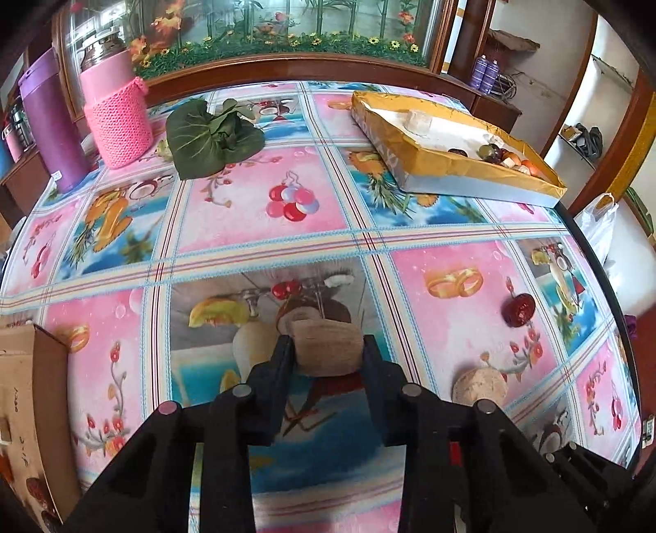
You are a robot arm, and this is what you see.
Quick one: depth of the gold-lined box at (459, 164) (cm)? Just the number.
Answer: 17.5
nearer the camera? the fruit-print tablecloth at (262, 204) or the cabinet at (287, 65)
Answer: fruit-print tablecloth
Distance of the spot at pixel (317, 89) from the lens (cm)? Just the number.
Answer: 31.4
How far does the spot at pixel (296, 247) lie from the point of view of this shot (cm)? Just the number.
Answer: 16.3
Along the viewing direction, how far away is the spot at pixel (128, 325) (cm)? Just the number.
Answer: 12.1
Say the depth of the spot at pixel (365, 182). [cm] Just the number.
Answer: 21.0
How big is the depth gap between the spot at pixel (121, 231) and the spot at pixel (499, 389) (cm)? Just the number.
Answer: 5.7
